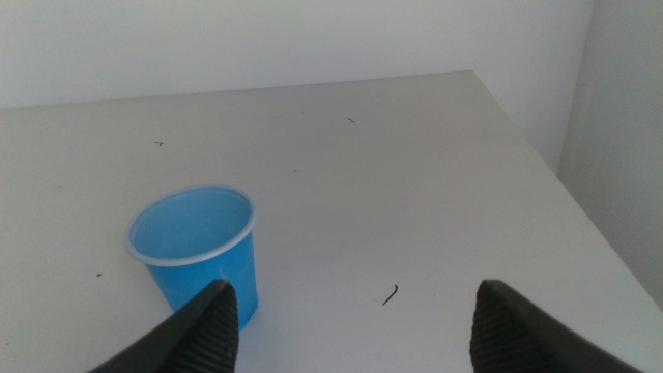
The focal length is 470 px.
**Question:** How far is the surface at <499, 221> from the surface at <328, 214>? [centimetres] Digits only.
**Answer:** 13.5

**Question:** In this picture, how far from the camera is the surface at <254, 16>? [centimetres] Digits only.
**Answer:** 57.5

**Question:** Depth of the surface at <568, 187> from the viewer? [centimetres] Digits only.
**Answer:** 70.1

